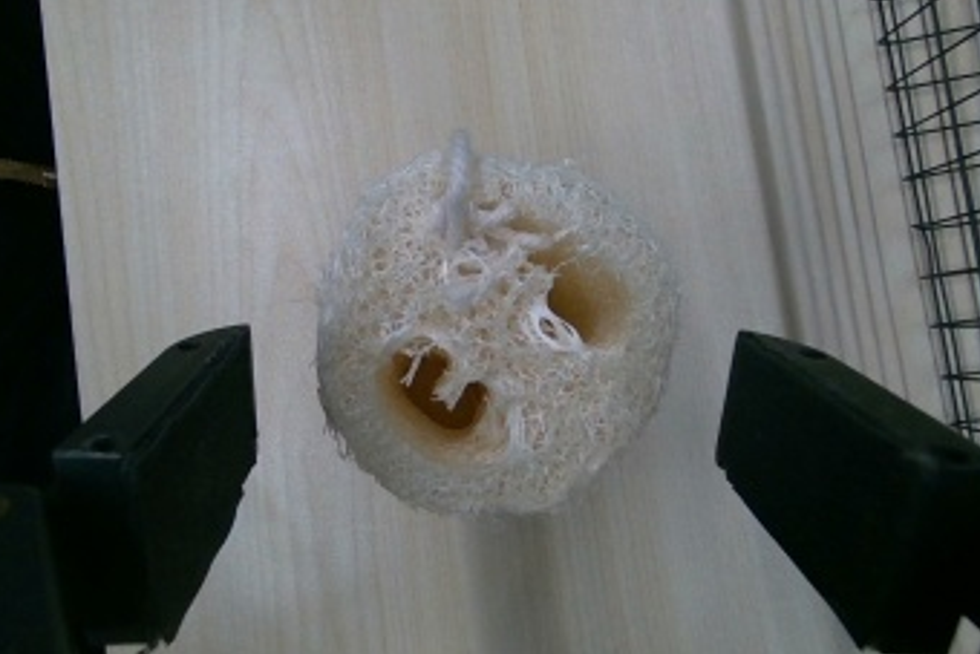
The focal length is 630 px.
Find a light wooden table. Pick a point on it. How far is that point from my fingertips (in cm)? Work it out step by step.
Where the fingertips would meet: at (474, 361), depth ≈ 11.2 cm
Light wooden table: at (252, 116), depth ≈ 18.9 cm
Ahead = object depth - fingertip depth = 18.9 - 11.2 = 7.7 cm
Right of the fingertips ≈ -6.1 cm
Down from the fingertips ≈ -6.9 cm
Distance = sqrt(ahead^2 + right^2 + down^2) = sqrt(7.7^2 + (-6.1)^2 + (-6.9)^2) = 12.0 cm
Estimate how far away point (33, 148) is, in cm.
31.6
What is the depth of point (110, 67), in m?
0.19
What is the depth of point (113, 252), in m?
0.19
